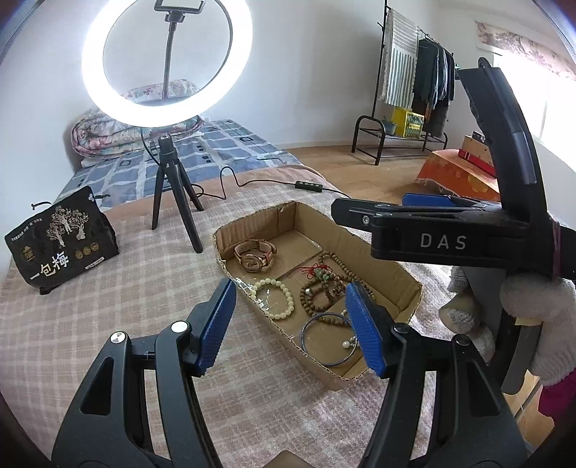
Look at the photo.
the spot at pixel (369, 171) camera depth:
159.0 cm
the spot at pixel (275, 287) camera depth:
30.6 cm
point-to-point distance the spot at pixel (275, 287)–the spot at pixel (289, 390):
14.6 cm
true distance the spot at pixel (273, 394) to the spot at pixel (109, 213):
53.7 cm
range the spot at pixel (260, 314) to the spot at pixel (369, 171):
159.0 cm
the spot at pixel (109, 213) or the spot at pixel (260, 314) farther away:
the spot at pixel (109, 213)
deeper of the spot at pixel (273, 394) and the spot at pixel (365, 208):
the spot at pixel (273, 394)
